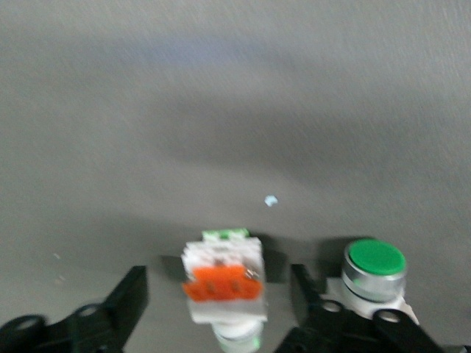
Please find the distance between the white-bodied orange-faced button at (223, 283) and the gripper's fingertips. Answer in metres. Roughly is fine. 0.04
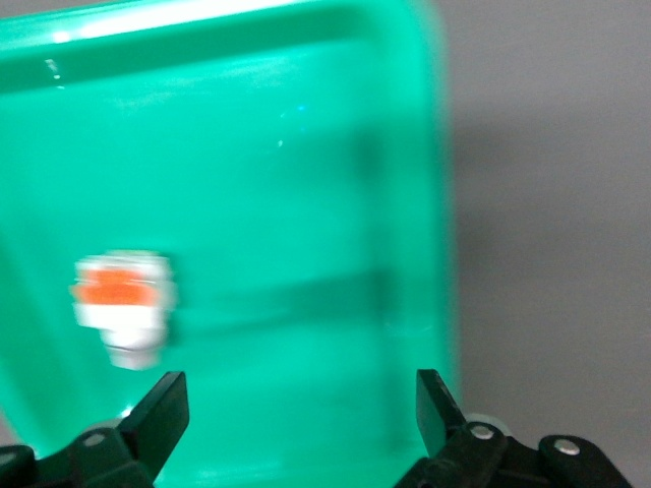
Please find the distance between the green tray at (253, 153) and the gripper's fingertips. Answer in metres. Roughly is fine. 0.12
